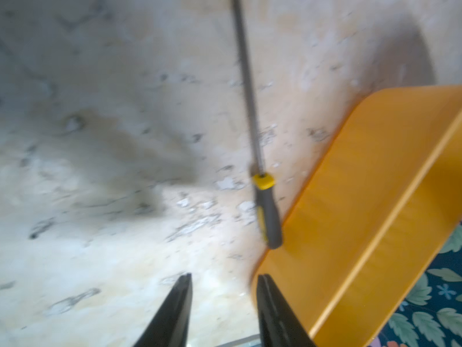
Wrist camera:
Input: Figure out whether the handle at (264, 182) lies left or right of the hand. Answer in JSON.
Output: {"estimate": "right"}
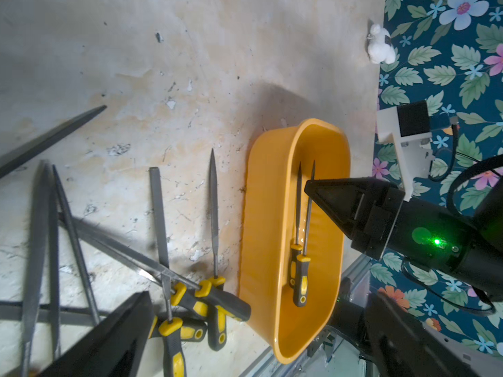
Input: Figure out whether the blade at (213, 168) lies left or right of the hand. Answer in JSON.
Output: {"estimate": "left"}
